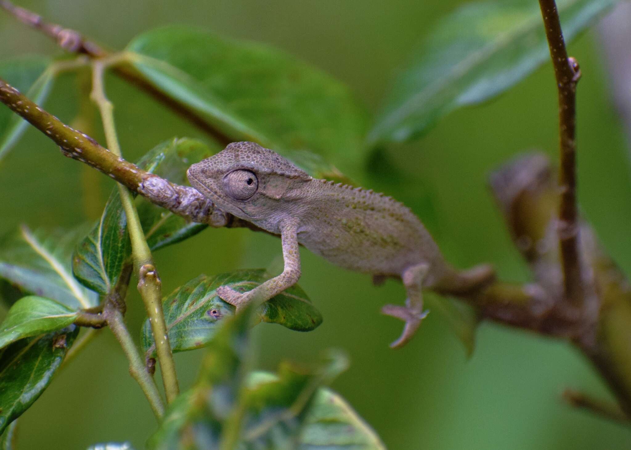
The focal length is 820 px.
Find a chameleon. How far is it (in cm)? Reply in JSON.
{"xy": [328, 228], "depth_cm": 16.1}
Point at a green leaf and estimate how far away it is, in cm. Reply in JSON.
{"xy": [254, 92], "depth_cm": 17.3}
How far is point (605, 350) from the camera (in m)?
0.190
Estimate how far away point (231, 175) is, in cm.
14.5
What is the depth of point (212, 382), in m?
0.097
